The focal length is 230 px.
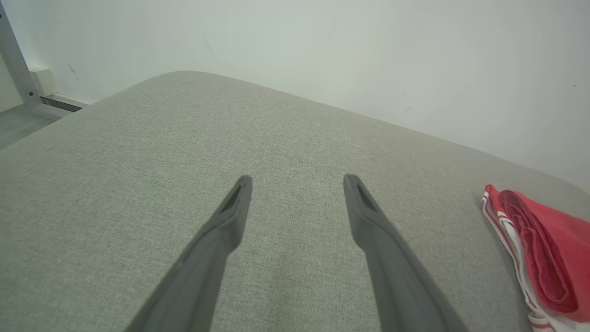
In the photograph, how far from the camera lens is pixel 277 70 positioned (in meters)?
0.605

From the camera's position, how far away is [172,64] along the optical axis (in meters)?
0.618

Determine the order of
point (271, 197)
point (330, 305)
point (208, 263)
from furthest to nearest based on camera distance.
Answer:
point (271, 197) > point (330, 305) > point (208, 263)

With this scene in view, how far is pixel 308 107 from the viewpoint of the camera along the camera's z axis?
1.370 ft

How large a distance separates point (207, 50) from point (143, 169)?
0.502 meters

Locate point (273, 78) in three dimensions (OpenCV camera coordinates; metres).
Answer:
(-0.059, -0.268, 0.619)

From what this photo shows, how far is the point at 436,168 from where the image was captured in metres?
0.338

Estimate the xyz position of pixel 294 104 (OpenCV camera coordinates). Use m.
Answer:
(0.001, -0.130, 0.415)

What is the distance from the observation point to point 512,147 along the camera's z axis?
0.643 m

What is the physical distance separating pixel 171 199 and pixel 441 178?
345 millimetres

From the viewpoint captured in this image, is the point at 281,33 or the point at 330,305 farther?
the point at 281,33

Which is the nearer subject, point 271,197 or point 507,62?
point 271,197

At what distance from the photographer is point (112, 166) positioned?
219 mm

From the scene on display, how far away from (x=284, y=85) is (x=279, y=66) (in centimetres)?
5.2

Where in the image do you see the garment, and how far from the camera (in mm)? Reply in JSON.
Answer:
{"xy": [539, 249], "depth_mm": 210}

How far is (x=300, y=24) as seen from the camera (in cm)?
54.0

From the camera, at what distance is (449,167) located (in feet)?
1.163

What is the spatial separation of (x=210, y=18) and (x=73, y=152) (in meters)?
0.493
